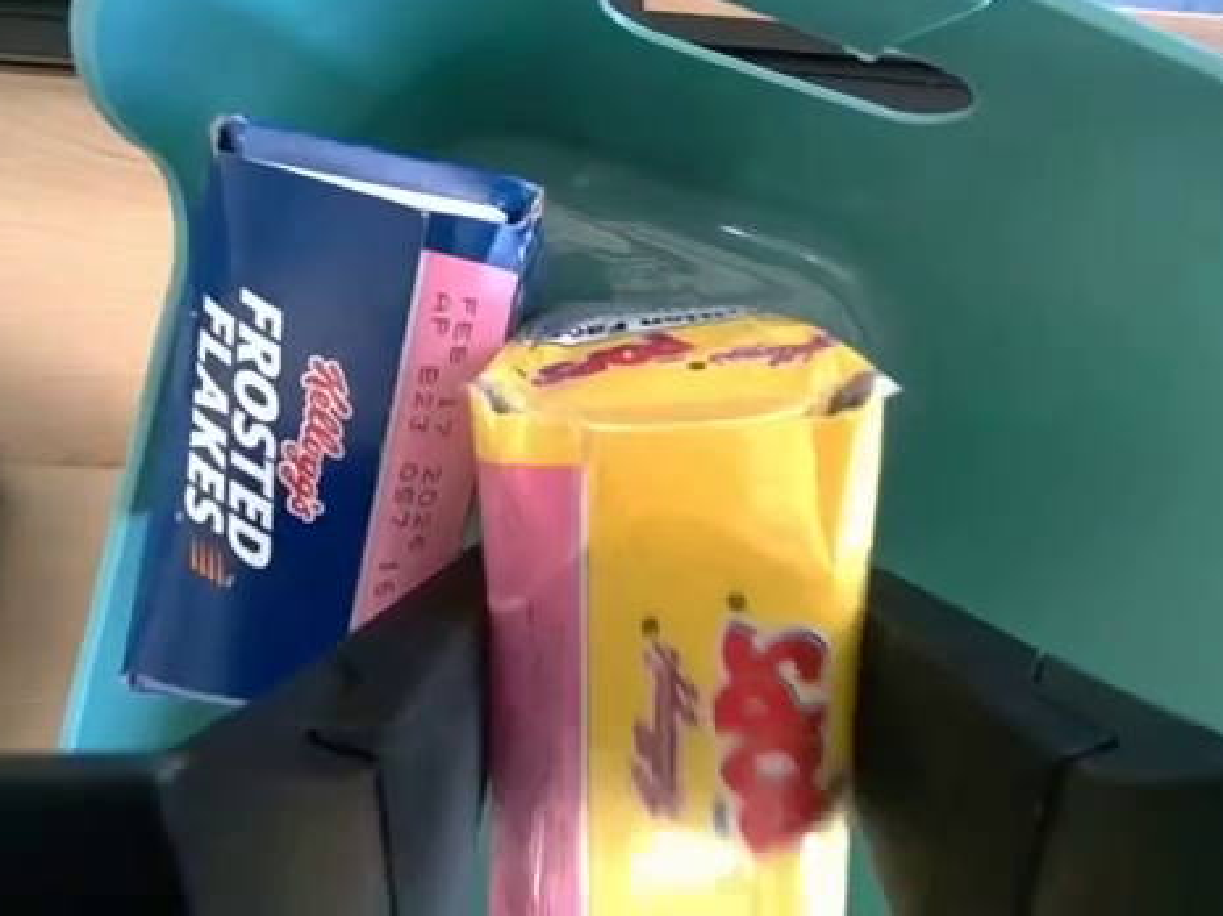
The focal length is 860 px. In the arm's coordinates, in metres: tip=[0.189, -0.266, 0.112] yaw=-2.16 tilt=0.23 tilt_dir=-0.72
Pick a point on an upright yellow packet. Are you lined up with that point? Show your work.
Upright yellow packet: at (682, 575)
Spot straight below the gripper: (668, 583)
Error right in the picture ≈ -0.003 m
Error up in the picture ≈ 0.009 m
Picture right, in the arm's axes = (cos(yaw), sin(yaw)) = (cos(-2.16), sin(-2.16)) = (-0.556, -0.831)
Picture up, in the arm's axes = (-sin(yaw), cos(yaw)) = (0.831, -0.556)
Move = error right × picture right + error up × picture up = -0.003 × (-0.556, -0.831) + 0.009 × (0.831, -0.556) = (0.009, -0.003) m
Goal = tip + move = (0.189, -0.266) + (0.009, -0.003) = (0.198, -0.269) m
Distance to move = √(0.009² + (-0.003)²) = 0.009 m
Lined up (within 0.02 m)? 0.009 < 0.02, so yes
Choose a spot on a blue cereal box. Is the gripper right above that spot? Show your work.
Blue cereal box: at (314, 483)
Spot straight below the gripper: (668, 583)
Error right in the picture ≈ -0.043 m
Error up in the picture ≈ 0.014 m
Picture right, in the arm's axes = (cos(yaw), sin(yaw)) = (cos(-2.16), sin(-2.16)) = (-0.556, -0.831)
Picture up, in the arm's axes = (-sin(yaw), cos(yaw)) = (0.831, -0.556)
Move = error right × picture right + error up × picture up = -0.043 × (-0.556, -0.831) + 0.014 × (0.831, -0.556) = (0.036, 0.028) m
Goal = tip + move = (0.189, -0.266) + (0.036, 0.028) = (0.225, -0.238) m
Distance to move = √(0.036² + 0.028²) = 0.046 m
Lined up (within 0.02 m)? 0.046 ≥ 0.02, so no
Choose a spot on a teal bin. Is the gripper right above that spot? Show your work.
Teal bin: at (1116, 364)
Spot straight below the gripper: (668, 583)
Error right in the picture ≈ 0.084 m
Error up in the picture ≈ 0.026 m
Picture right, in the arm's axes = (cos(yaw), sin(yaw)) = (cos(-2.16), sin(-2.16)) = (-0.556, -0.831)
Picture up, in the arm's axes = (-sin(yaw), cos(yaw)) = (0.831, -0.556)
Move = error right × picture right + error up × picture up = 0.084 × (-0.556, -0.831) + 0.026 × (0.831, -0.556) = (-0.025, -0.084) m
Goal = tip + move = (0.189, -0.266) + (-0.025, -0.084) = (0.164, -0.350) m
Distance to move = √((-0.025)² + (-0.084)²) = 0.088 m
Lined up (within 0.02 m)? 0.088 ≥ 0.02, so no
